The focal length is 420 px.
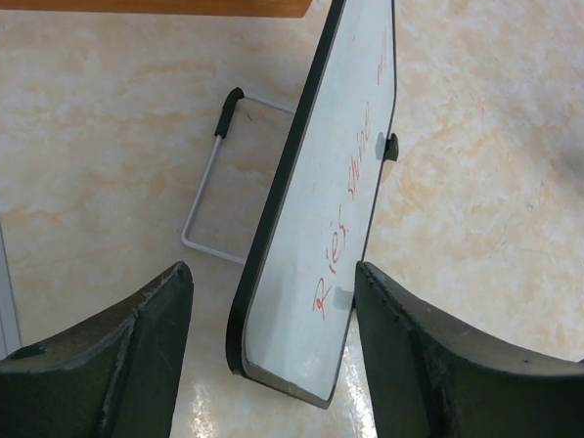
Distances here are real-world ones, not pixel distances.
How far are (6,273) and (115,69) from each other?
18.7 centimetres

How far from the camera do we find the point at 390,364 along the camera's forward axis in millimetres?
101

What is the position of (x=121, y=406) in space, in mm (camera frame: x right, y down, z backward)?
(-33, 36, -79)

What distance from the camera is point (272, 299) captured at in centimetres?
15.3

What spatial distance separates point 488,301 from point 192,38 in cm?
38.0

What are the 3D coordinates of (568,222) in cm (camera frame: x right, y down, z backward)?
(31.9, 0.4, -49.9)

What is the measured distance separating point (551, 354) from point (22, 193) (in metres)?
0.495

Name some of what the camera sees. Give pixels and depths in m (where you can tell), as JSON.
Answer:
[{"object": "whiteboard", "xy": [330, 209], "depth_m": 0.221}, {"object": "wire stand", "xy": [208, 180]}]

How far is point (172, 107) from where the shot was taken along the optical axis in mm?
361

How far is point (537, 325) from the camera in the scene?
432 millimetres

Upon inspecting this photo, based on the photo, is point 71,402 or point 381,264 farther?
point 381,264

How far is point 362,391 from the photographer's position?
341mm

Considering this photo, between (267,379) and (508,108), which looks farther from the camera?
(508,108)

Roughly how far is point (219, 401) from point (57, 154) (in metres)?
0.220

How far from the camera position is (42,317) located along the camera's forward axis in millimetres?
275

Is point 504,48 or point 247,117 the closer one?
point 247,117

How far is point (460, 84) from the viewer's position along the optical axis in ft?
1.667

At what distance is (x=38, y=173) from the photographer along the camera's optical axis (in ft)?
0.995
